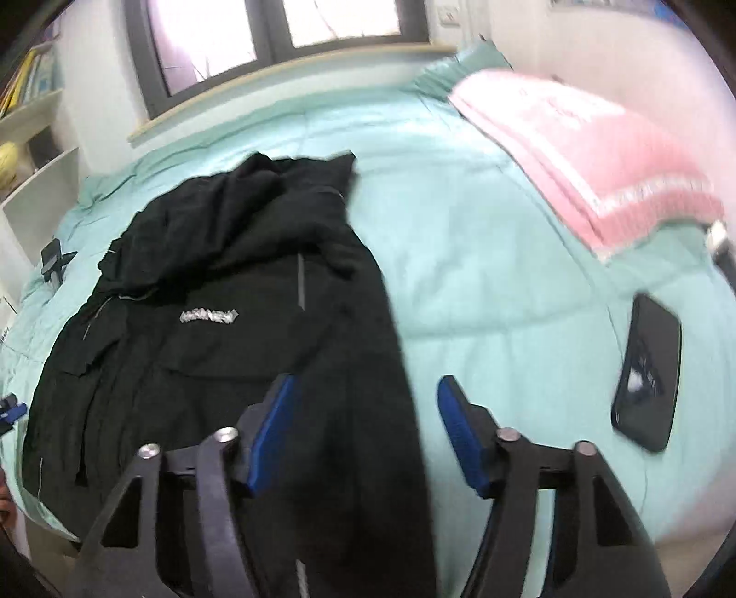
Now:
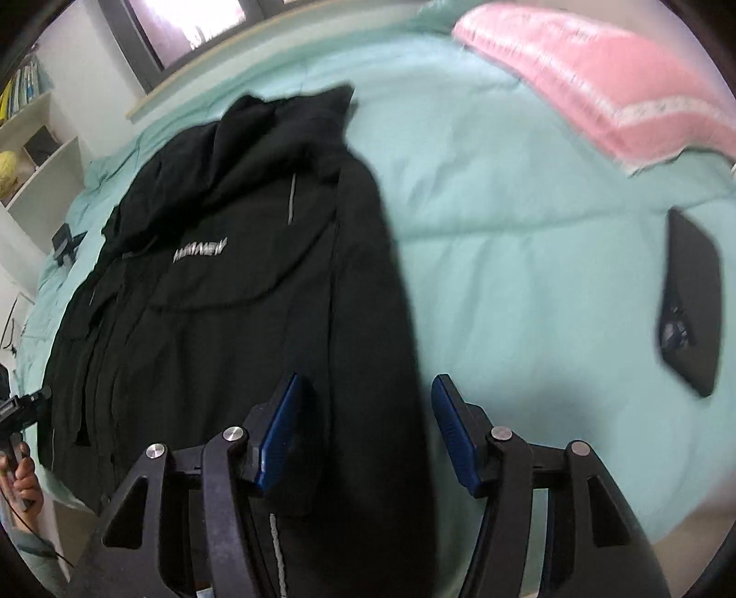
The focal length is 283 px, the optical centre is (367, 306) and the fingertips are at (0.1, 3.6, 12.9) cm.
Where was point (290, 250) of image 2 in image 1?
[304, 338]
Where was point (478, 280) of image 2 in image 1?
[467, 376]
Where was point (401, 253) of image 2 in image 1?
[403, 349]
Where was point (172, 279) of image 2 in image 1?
[182, 342]
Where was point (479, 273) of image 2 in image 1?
[468, 370]
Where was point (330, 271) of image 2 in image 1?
[345, 365]
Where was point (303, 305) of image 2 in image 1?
[319, 393]
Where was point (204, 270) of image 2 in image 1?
[215, 339]
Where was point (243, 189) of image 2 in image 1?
[251, 260]
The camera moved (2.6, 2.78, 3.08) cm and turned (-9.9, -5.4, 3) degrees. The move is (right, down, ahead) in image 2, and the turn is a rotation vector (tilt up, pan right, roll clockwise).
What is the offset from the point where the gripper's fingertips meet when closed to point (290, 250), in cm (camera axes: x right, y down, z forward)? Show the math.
Match in image 1: (304, 338)
Lens distortion: small
Without the rotation = (304, 338) rotated by (9.9, 5.4, -3) degrees = (332, 291)
Shift in x = 332 - 290 = 42 px
Pixels from centre = 332 - 367 = -35 px
Depth = (focal length * move right - pixels from centre * move ahead) / shift = (283 * 2.6 - (-35) * 3.08) / 42 = (735.8 - (-107.8)) / 42 = 843.6 / 42 = 20.1 cm
Right of the camera ≈ -5.6 cm
Down from the camera ≈ -4.1 cm
From the fingertips = (right, down, depth) - fingertips = (-5.6, -4.1, 20.1) - (0.1, 3.6, 12.9) = (-5.7, -7.7, 7.2) cm
Between the fingers? no
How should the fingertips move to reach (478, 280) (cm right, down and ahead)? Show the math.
Match in image 1: (467, 376)
Lens distortion: too large to triangulate
Depth by eye ≈ 15.0 cm
Right of the camera ≈ 6.3 cm
Down from the camera ≈ -1.5 cm
From the fingertips = (right, down, depth) - fingertips = (6.3, -1.5, 15.0) - (0.1, 3.6, 12.9) = (6.2, -5.1, 2.1) cm
Between the fingers? no
